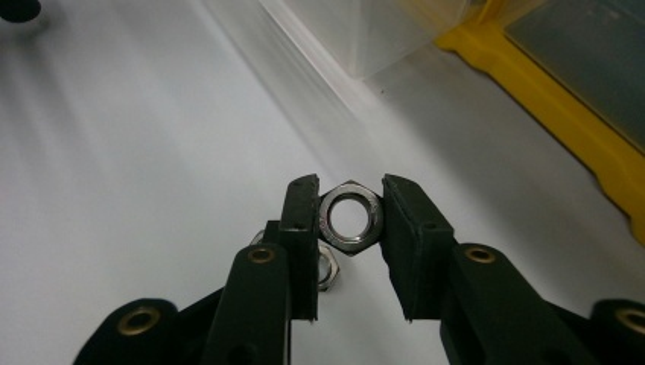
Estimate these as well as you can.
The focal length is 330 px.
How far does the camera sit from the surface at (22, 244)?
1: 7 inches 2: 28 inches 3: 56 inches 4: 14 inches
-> 1
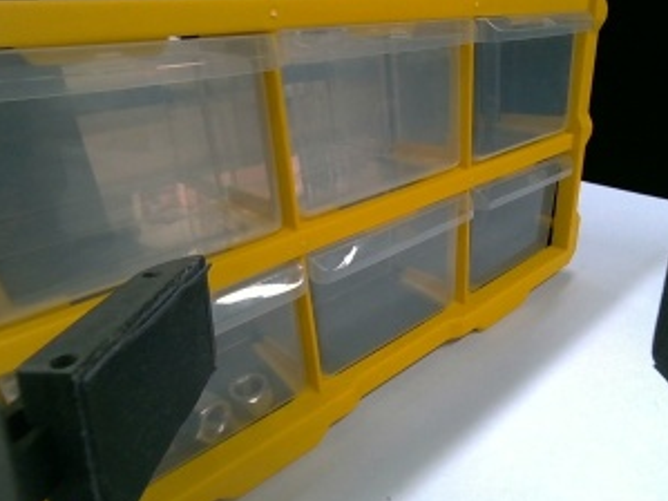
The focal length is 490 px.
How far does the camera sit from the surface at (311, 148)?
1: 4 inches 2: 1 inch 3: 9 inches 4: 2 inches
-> 3
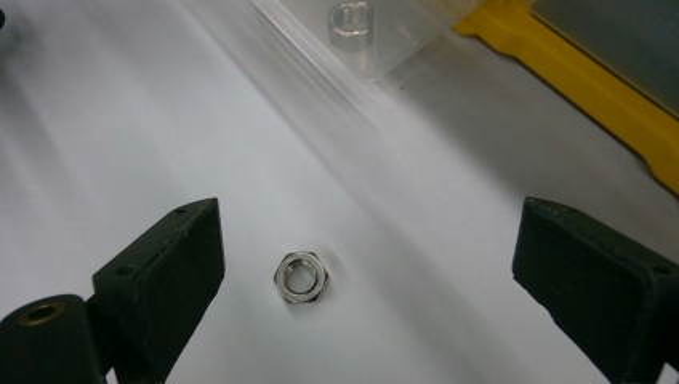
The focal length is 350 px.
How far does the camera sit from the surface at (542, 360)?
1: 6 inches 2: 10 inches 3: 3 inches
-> 1
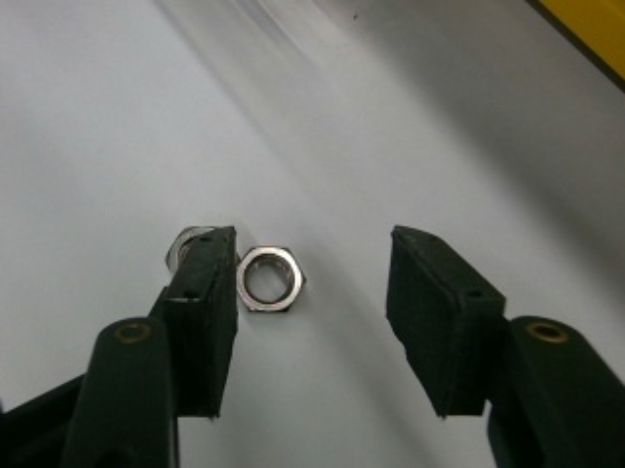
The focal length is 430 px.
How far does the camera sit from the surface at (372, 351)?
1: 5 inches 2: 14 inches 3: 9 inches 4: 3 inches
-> 1
